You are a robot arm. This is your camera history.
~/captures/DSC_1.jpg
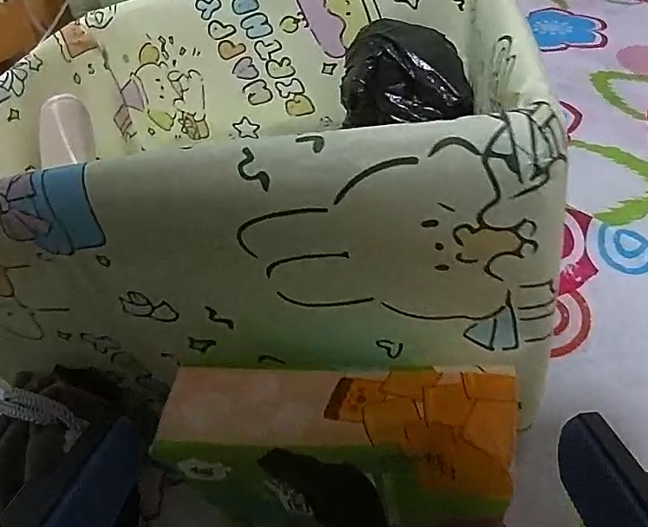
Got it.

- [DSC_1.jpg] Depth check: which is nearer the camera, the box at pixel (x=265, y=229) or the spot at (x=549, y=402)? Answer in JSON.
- {"value": "box at pixel (x=265, y=229)"}
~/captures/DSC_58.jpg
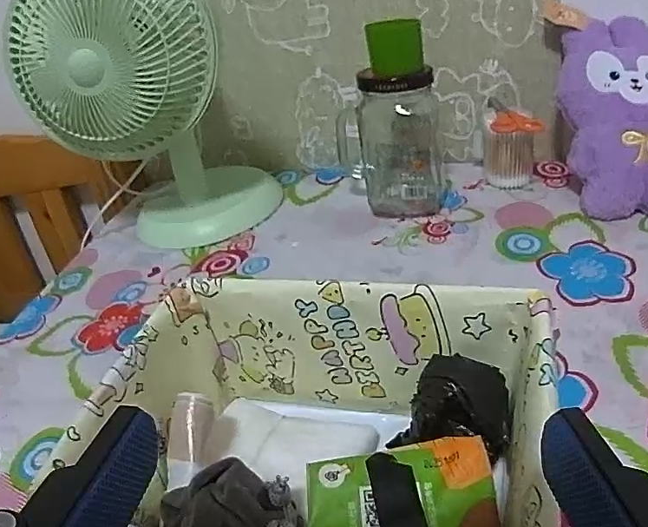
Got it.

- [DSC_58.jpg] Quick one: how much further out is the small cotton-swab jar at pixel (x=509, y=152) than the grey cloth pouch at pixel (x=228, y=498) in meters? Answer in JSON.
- {"value_m": 0.330}
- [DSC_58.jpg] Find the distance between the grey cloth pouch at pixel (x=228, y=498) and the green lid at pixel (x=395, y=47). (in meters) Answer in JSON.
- {"value_m": 0.392}
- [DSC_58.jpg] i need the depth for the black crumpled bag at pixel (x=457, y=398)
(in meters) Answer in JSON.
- {"value_m": 0.232}
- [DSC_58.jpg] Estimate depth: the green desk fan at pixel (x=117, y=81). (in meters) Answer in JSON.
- {"value_m": 0.411}
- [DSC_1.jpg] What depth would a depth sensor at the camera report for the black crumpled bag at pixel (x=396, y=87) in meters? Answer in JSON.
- {"value_m": 0.177}
